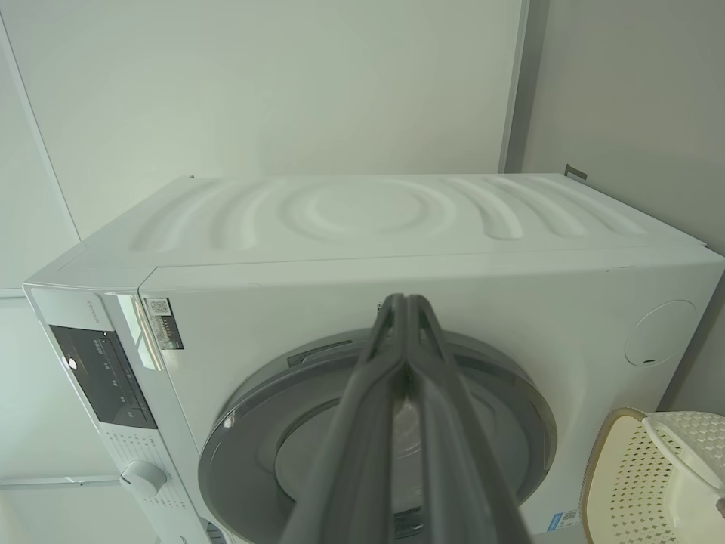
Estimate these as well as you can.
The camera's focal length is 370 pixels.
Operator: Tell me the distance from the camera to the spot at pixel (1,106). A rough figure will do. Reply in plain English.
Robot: That's 33 inches.
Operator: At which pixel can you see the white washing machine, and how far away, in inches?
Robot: (377,220), 20 inches
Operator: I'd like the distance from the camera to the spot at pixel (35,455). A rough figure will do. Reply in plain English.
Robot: It's 51 inches away.
